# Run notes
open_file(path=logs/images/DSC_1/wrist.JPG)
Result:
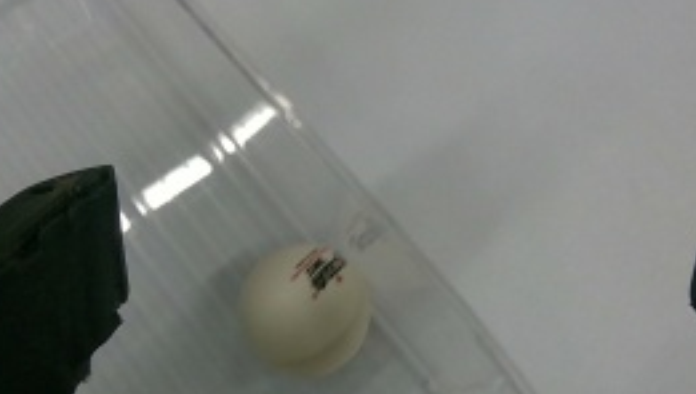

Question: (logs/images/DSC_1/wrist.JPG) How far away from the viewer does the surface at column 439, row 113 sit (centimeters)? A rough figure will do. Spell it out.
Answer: twenty-three centimetres

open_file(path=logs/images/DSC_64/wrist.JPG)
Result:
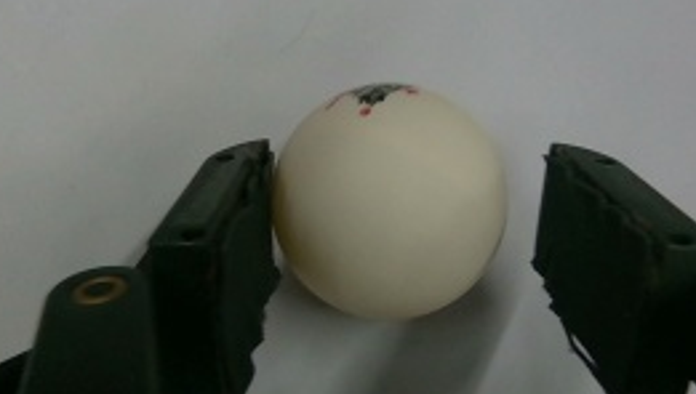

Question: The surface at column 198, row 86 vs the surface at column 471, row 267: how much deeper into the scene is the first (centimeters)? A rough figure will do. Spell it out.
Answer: four centimetres

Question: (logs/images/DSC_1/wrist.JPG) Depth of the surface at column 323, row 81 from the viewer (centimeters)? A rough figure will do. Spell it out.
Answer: twenty-three centimetres

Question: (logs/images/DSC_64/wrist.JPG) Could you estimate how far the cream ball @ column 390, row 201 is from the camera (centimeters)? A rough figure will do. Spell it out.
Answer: eight centimetres

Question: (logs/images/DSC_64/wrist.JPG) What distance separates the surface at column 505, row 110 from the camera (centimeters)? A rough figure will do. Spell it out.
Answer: thirteen centimetres

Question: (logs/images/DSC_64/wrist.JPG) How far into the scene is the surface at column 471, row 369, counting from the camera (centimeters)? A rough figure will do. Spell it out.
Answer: eleven centimetres

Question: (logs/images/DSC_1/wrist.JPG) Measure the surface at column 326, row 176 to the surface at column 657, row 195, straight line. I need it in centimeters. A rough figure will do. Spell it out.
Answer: thirteen centimetres

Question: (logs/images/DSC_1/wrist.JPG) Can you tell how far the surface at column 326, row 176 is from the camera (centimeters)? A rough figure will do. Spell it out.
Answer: twenty-two centimetres

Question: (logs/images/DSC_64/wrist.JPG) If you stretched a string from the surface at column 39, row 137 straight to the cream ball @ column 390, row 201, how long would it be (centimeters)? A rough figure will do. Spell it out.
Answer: eight centimetres

